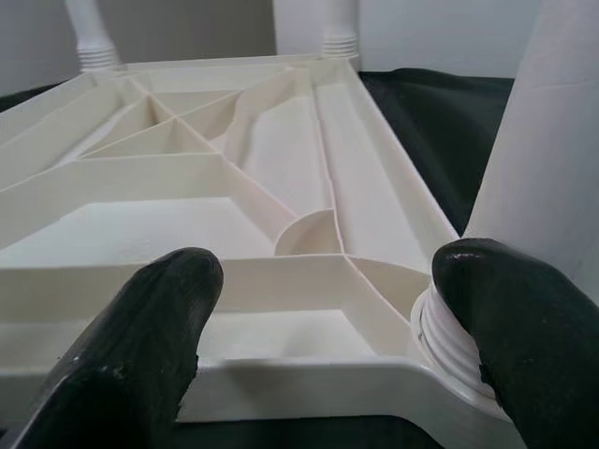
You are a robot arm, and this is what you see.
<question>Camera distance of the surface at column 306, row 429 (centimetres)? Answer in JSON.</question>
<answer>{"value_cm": 11.4}</answer>
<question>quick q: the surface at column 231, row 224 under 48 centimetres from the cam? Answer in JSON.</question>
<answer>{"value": true}</answer>
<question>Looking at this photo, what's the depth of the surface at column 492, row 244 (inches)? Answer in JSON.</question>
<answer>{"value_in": 3.3}</answer>
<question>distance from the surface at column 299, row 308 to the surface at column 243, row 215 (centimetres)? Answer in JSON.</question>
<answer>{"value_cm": 6.7}</answer>
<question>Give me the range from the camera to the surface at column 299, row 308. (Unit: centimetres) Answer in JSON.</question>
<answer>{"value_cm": 15.2}</answer>
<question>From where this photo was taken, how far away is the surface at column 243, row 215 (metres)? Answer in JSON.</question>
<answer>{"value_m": 0.199}</answer>
